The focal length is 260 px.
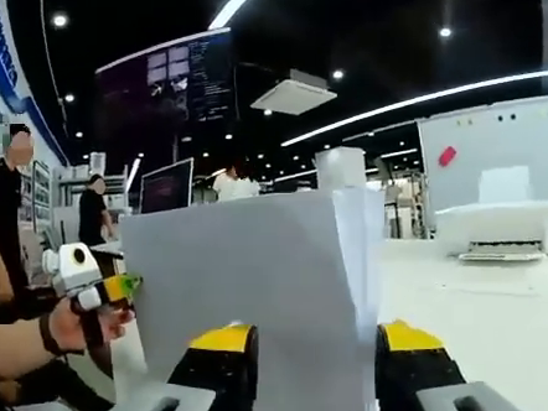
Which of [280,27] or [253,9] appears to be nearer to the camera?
[253,9]

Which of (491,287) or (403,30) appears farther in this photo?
(403,30)

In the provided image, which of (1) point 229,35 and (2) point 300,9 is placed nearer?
(1) point 229,35

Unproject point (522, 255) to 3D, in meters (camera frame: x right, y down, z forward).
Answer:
(0.621, 0.130, 0.426)

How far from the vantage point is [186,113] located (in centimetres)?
82.2

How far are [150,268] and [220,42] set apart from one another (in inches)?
31.72

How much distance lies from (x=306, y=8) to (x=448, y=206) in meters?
2.312

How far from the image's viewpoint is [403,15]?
1991 millimetres

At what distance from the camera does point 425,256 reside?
714 mm

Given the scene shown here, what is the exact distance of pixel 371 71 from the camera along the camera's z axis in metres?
3.196

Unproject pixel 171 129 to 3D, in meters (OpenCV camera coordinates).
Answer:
(-0.369, -0.266, 0.849)

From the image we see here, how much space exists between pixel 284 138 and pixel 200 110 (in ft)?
15.214

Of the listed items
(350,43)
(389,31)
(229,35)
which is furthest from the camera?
(350,43)

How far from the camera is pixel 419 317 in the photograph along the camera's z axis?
0.344 meters

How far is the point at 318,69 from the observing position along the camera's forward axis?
3261 millimetres

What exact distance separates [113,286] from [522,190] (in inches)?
44.75

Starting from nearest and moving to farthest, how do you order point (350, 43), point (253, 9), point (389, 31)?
point (253, 9), point (389, 31), point (350, 43)

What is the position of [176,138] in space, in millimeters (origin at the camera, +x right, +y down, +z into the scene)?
(-372, -250, 912)

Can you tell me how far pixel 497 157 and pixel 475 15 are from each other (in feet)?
7.503

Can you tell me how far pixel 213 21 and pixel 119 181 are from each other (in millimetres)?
3348

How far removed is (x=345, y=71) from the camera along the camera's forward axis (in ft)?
10.692

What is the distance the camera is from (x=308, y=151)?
559.3 cm

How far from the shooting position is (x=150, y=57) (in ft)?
2.520
